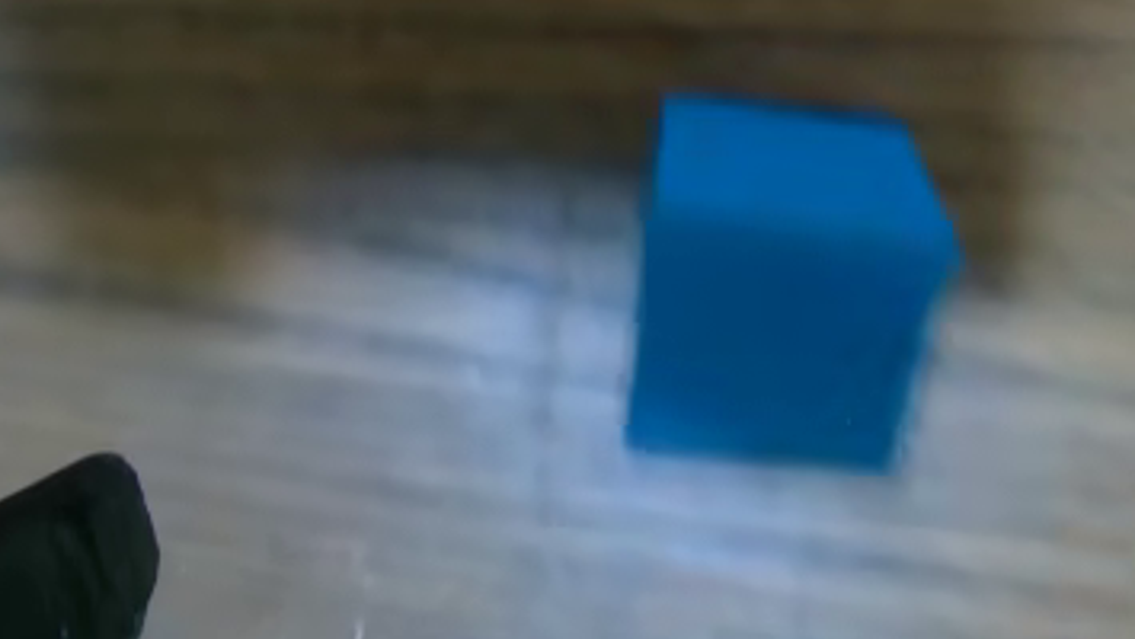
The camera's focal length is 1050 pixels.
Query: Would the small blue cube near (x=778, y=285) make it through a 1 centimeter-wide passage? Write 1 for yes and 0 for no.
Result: 0
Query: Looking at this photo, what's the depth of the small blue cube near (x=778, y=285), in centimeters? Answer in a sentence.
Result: The small blue cube near (x=778, y=285) has a depth from the camera of 8.9 centimeters.
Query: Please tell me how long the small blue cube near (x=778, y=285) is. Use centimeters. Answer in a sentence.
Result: The longest side of the small blue cube near (x=778, y=285) is approximately 3.6 centimeters.
